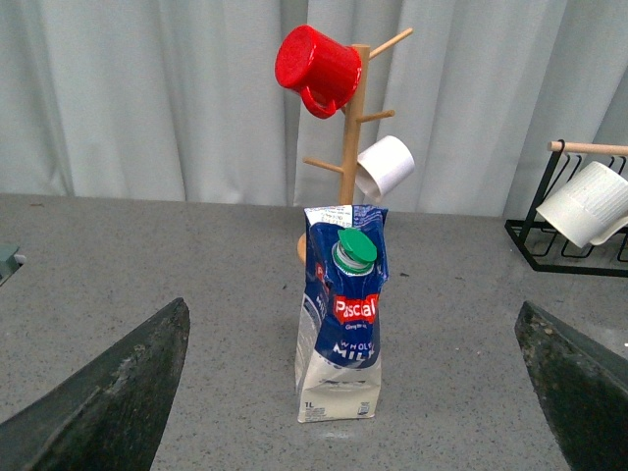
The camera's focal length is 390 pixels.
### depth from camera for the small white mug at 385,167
It's 51.5 centimetres away.

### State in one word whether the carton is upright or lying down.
Upright

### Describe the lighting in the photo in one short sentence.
The scene is lit by soft, even light.

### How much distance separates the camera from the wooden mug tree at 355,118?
It's about 47.6 centimetres away.

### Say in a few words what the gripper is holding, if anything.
Nothing; the gripper is empty

